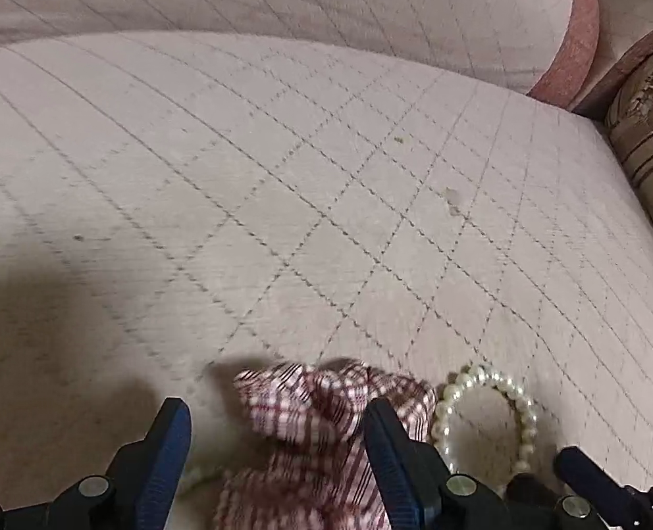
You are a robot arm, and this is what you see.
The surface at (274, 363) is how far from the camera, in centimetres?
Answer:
~15.8 cm
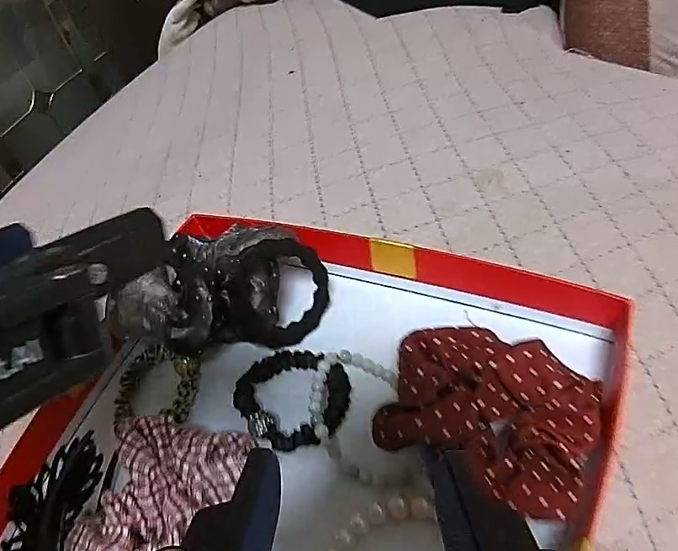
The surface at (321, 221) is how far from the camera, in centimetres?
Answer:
~33.7 cm
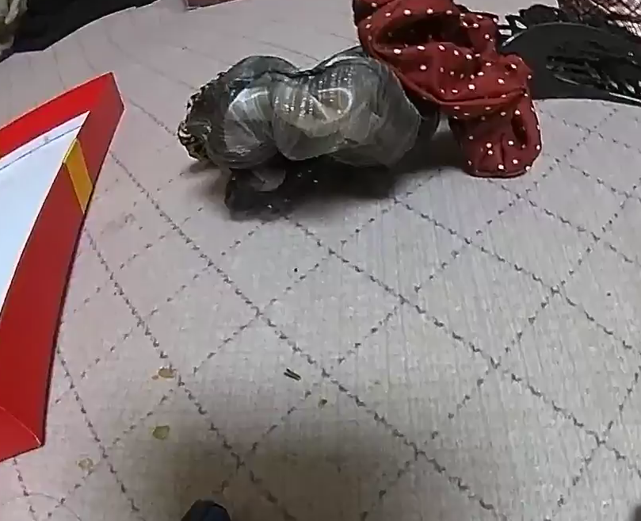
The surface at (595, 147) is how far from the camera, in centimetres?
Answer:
~19.9 cm
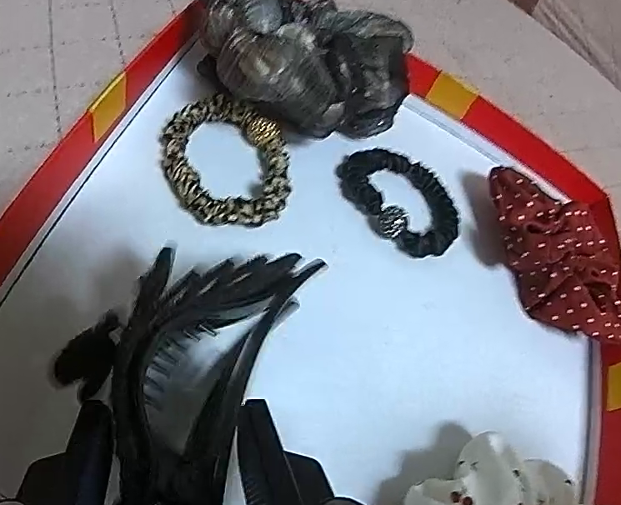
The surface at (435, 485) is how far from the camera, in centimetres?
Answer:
~15.1 cm
